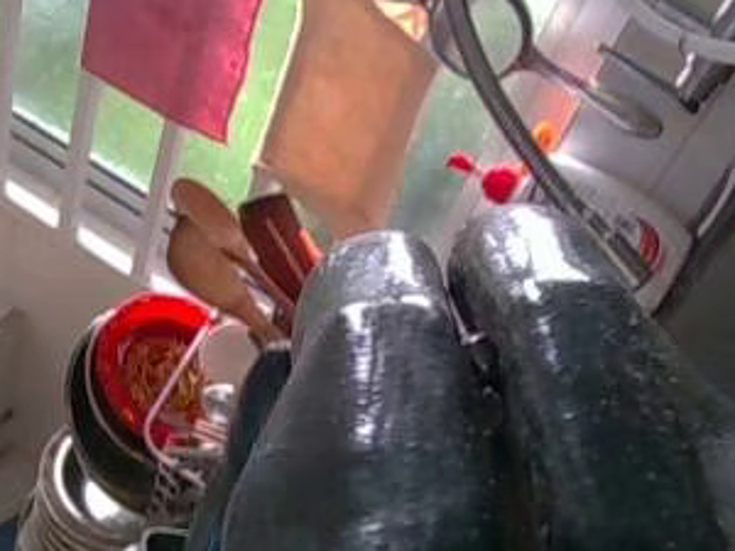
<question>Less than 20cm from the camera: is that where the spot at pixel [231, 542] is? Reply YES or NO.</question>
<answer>YES</answer>
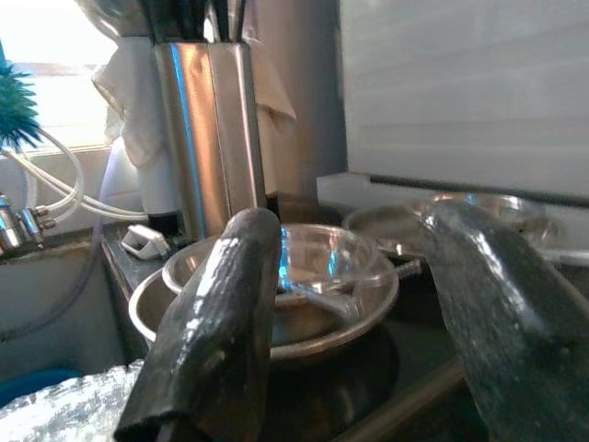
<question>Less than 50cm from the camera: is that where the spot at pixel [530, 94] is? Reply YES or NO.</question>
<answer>YES</answer>
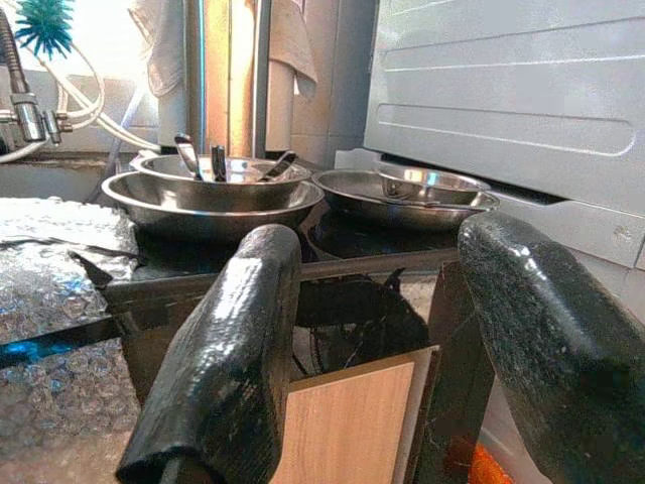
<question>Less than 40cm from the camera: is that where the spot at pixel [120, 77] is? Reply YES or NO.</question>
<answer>NO</answer>
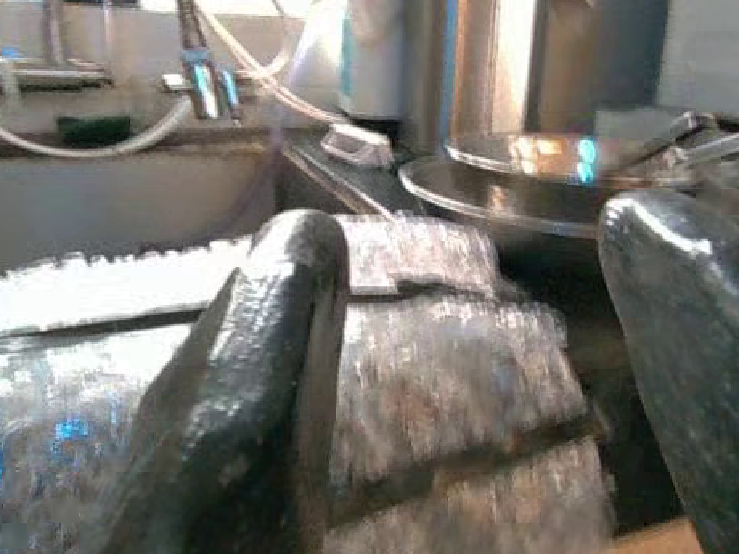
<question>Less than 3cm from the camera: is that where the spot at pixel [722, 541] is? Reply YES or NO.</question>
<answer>NO</answer>
